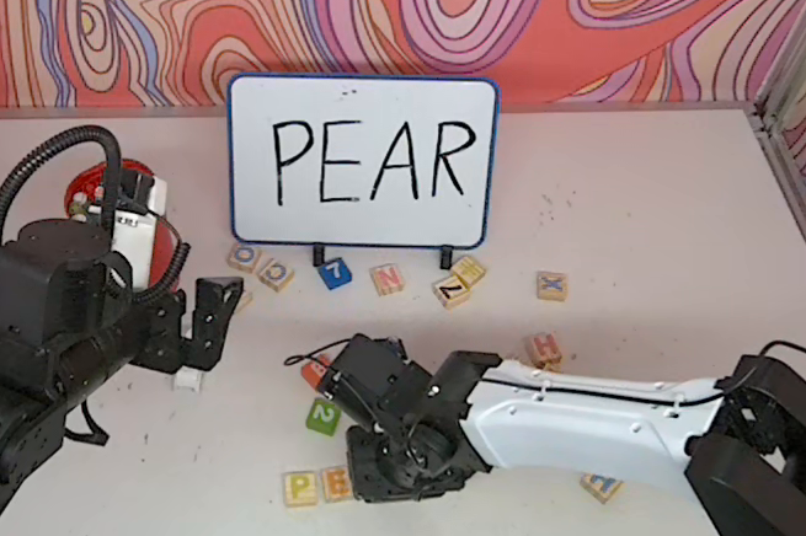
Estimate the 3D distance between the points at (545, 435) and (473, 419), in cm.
5.6
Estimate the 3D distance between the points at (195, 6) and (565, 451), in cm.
75.8
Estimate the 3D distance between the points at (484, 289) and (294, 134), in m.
0.28
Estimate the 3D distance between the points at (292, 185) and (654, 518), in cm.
51.0
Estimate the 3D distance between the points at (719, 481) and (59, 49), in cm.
95.9
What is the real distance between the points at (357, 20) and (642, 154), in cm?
41.5
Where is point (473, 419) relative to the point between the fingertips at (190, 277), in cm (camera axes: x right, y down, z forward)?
21.1, 8.8, -12.1
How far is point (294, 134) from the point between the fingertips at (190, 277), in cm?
30.9
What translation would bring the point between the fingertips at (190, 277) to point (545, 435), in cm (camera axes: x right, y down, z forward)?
25.0, 8.9, -16.1
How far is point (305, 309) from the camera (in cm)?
103.8
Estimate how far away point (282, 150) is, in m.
1.02
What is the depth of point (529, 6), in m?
1.15
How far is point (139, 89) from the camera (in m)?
1.24
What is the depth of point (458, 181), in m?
1.02
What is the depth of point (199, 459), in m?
0.92
